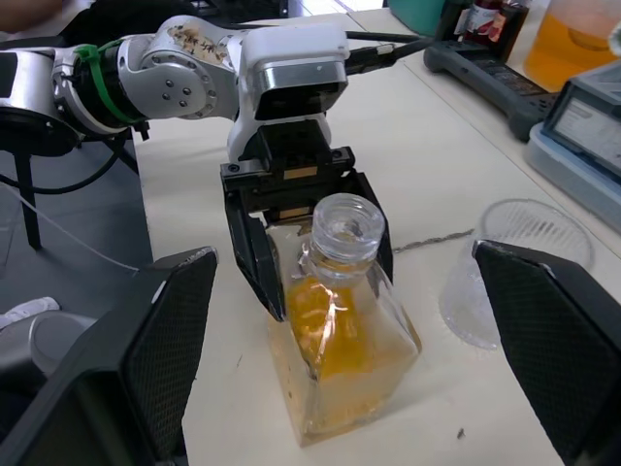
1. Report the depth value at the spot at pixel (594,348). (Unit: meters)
The depth is 0.062 m.
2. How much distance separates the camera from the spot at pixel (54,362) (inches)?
Its depth is about 15.1 in.
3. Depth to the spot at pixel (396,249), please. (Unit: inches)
About 13.1 in.
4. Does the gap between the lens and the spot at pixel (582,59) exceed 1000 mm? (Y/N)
N
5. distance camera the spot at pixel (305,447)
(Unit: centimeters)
Roughly 23.0 cm.
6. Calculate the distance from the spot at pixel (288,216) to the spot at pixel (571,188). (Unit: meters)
Straight line: 0.322 m.
